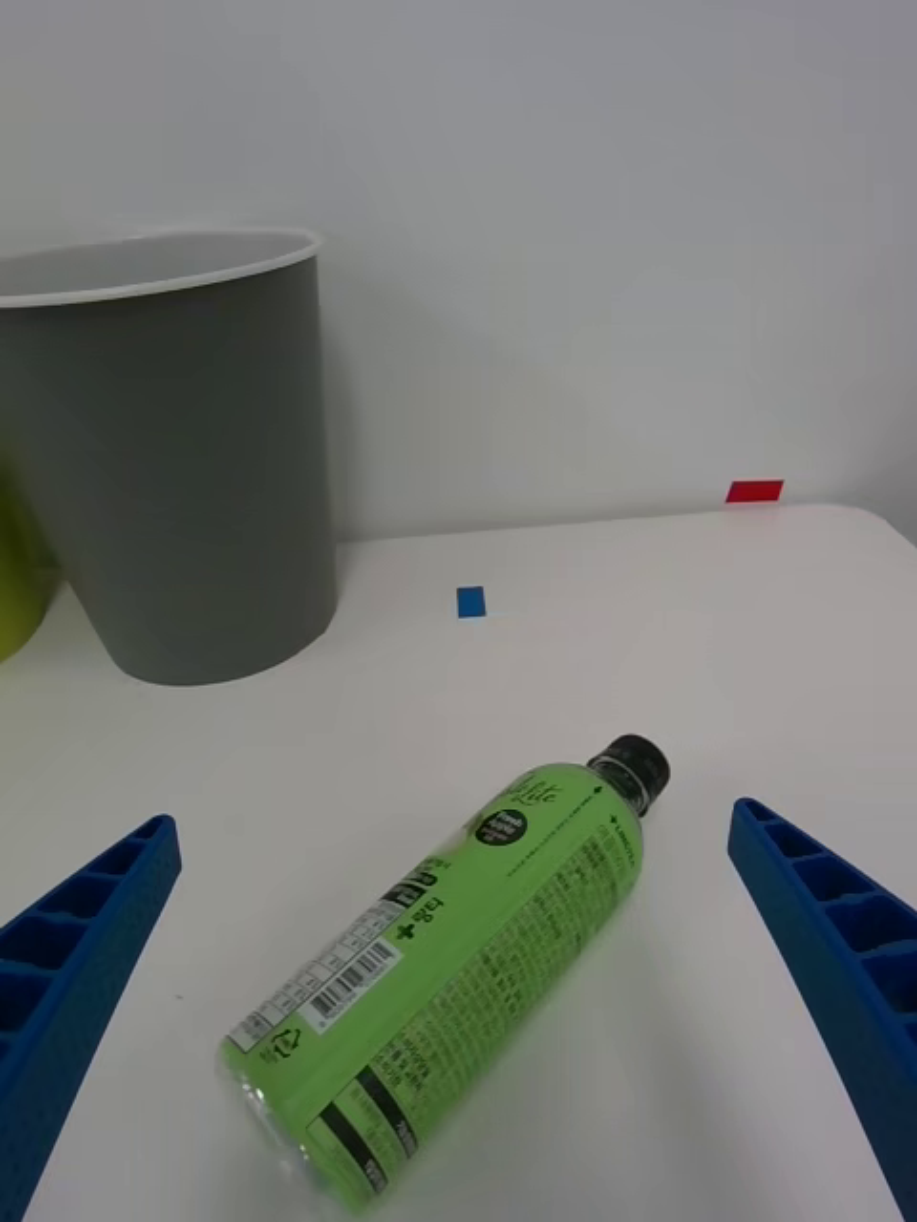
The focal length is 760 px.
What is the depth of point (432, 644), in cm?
48.0
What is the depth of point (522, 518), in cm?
61.5
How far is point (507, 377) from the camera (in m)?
0.55
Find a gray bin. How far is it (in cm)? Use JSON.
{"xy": [182, 480], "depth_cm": 37.8}
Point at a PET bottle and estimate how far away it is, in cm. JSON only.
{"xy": [461, 955], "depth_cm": 23.9}
